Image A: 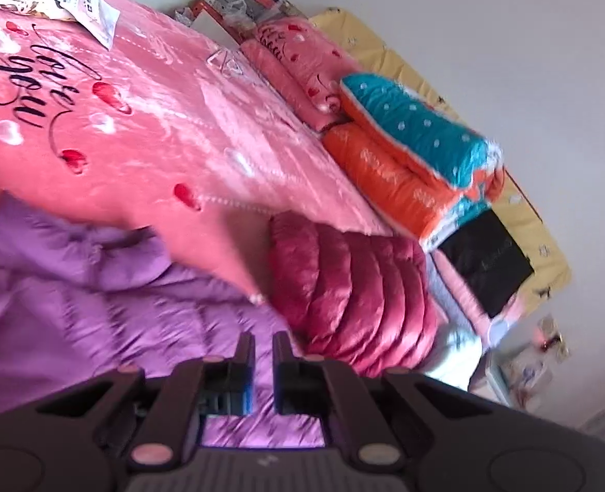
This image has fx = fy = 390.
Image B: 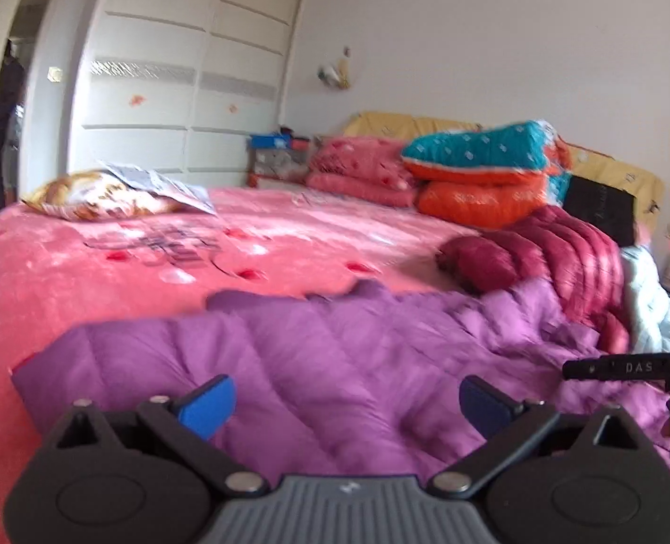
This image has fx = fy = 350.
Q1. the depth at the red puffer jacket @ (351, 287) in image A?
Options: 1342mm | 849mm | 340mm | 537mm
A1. 537mm

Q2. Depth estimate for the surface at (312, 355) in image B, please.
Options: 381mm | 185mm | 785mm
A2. 185mm

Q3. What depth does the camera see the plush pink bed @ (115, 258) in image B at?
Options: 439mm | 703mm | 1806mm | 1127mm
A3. 439mm

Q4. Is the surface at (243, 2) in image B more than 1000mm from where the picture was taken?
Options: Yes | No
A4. Yes

